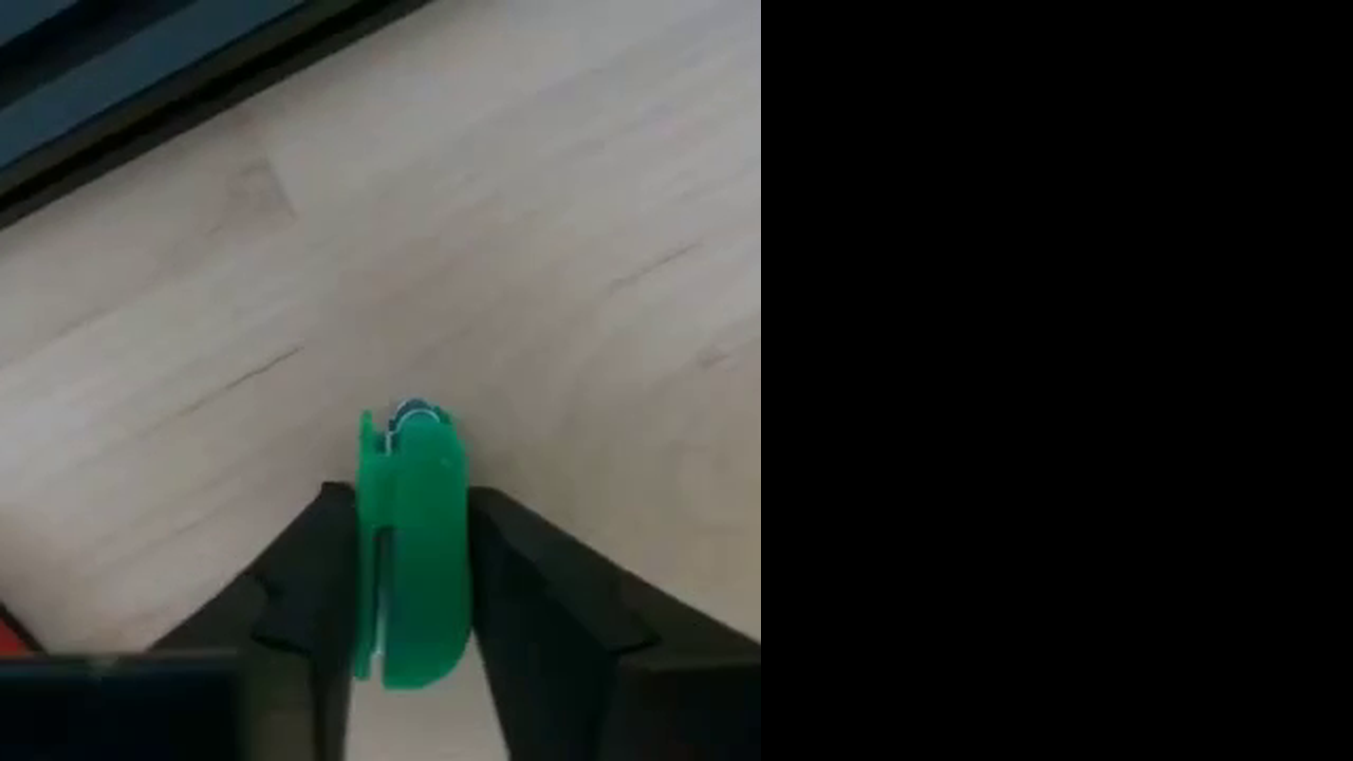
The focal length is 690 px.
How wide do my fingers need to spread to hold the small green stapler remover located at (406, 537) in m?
0.013 meters
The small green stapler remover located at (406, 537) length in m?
0.037 meters
